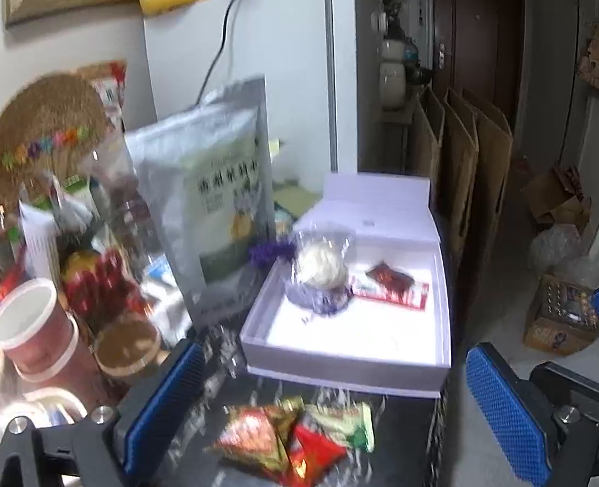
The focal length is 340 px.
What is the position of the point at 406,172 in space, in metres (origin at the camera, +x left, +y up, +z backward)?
(-0.426, 0.286, -1.284)

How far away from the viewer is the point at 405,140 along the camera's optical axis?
125.3cm

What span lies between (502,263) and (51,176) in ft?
6.159

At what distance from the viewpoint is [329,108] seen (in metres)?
0.621

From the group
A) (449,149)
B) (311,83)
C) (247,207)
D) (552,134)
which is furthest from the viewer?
(552,134)

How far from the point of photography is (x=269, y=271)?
1.594 ft

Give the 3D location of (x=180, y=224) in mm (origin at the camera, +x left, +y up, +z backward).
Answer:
(131, 21, -354)

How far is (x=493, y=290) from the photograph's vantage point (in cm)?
142.4

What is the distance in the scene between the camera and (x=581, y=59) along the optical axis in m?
1.065

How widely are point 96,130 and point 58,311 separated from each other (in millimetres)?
410

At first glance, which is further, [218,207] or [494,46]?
[494,46]

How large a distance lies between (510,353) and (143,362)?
1329mm

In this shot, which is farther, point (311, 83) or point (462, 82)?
point (462, 82)

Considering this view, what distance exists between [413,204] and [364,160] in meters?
0.144

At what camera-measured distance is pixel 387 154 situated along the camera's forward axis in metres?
1.309

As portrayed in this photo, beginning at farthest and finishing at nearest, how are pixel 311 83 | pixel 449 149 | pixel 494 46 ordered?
pixel 494 46, pixel 449 149, pixel 311 83

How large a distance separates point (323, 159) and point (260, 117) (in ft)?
0.966

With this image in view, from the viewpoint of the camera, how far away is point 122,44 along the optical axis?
646 mm

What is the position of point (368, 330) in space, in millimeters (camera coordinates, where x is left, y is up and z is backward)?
(-86, -110, -409)

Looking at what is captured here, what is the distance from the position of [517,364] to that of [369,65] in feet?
3.909

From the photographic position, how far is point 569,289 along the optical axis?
103.6 cm

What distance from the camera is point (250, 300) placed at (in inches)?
18.40

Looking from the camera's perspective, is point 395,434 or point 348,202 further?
point 348,202
